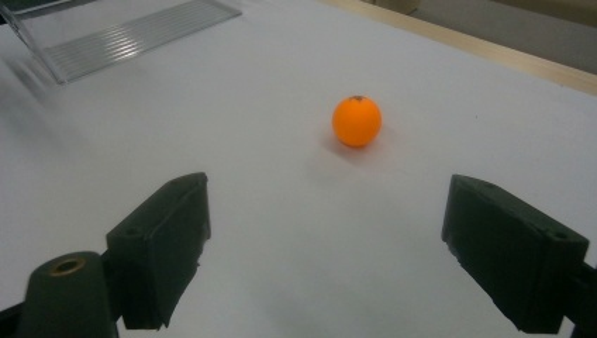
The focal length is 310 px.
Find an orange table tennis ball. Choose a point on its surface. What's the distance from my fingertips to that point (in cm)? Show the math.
Where the fingertips would meet: pixel (322, 192), depth ~ 11.2 cm
Orange table tennis ball: pixel (356, 114), depth ~ 23.6 cm
Forward = object depth - fingertip depth = 23.6 - 11.2 = 12.4 cm
Right of the fingertips ~ 3.7 cm
Down from the fingertips ~ -5.1 cm
Distance = sqrt(forward**2 + right**2 + down**2) = sqrt(12.4**2 + 3.7**2 + (-5.1)**2) = 13.9 cm
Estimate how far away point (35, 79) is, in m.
0.326
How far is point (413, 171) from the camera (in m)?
0.245
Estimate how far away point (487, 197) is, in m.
0.079
